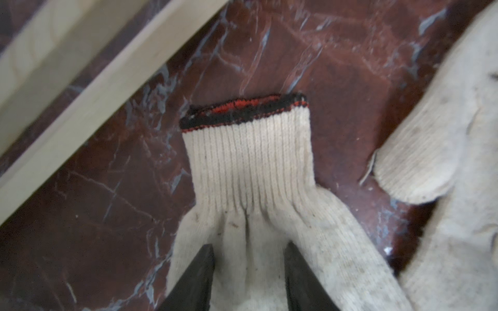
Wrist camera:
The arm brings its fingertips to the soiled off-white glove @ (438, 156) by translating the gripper 85 mm right, 52 mm up and 7 mm forward.
